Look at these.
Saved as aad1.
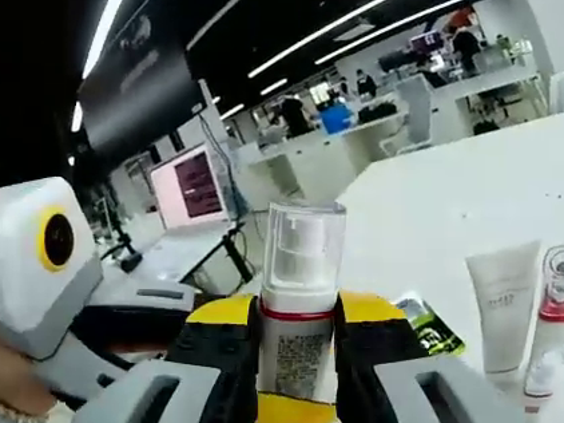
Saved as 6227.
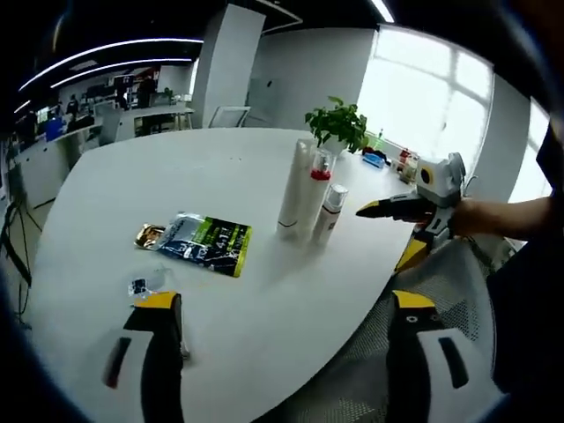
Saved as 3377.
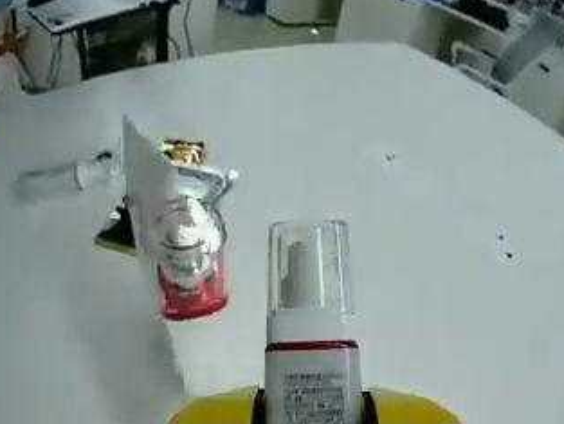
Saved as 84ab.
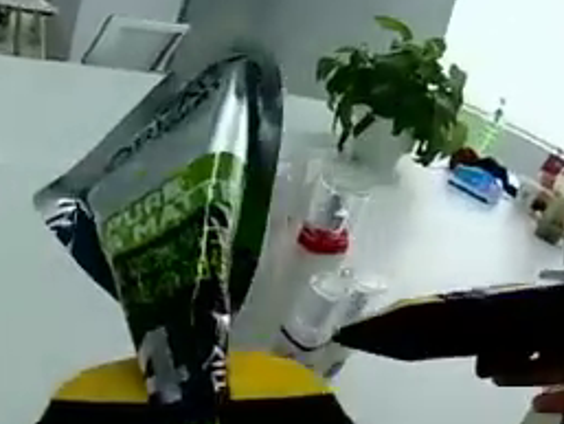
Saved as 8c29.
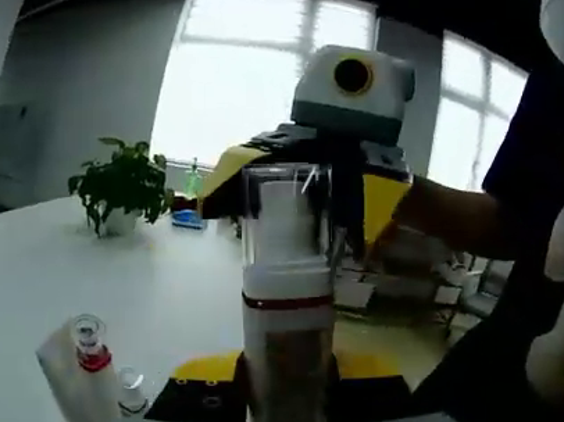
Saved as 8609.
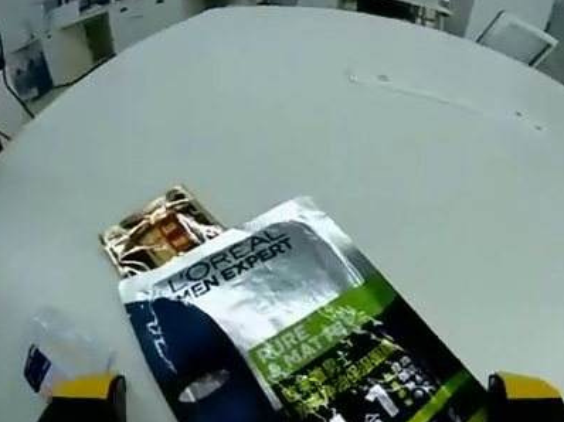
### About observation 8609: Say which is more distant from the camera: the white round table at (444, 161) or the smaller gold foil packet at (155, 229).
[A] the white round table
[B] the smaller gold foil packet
[A]

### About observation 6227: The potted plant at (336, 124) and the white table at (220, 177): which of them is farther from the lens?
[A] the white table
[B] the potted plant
[B]

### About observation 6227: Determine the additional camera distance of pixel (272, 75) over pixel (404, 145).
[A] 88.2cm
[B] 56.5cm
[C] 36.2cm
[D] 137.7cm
[A]

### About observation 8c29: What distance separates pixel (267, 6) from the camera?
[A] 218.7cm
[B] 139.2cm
[A]

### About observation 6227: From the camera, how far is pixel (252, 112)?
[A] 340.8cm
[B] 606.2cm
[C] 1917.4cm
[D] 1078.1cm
[A]

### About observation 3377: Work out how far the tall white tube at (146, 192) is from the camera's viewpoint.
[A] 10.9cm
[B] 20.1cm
[B]

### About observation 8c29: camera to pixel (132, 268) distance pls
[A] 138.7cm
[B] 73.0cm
[B]

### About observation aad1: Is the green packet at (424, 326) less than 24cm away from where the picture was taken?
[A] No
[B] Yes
[A]

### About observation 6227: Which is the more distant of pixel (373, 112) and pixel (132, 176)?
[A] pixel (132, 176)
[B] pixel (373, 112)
[B]

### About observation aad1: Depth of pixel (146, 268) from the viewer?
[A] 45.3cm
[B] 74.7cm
[B]

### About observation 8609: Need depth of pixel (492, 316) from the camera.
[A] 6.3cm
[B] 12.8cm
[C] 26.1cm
[B]

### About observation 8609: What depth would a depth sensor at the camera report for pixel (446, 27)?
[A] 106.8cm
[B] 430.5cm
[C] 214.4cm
[C]

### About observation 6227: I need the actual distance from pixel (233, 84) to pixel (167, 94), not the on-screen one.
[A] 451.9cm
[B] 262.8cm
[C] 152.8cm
[C]

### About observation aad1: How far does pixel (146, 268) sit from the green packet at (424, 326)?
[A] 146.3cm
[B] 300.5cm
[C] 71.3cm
[C]

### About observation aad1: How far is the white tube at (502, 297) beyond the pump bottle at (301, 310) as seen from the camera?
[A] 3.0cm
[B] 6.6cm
[B]

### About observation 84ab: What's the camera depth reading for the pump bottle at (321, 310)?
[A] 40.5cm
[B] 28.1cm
[B]

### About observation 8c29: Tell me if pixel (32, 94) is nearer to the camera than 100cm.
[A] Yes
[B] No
[B]

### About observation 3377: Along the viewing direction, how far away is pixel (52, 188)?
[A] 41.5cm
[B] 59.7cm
[A]

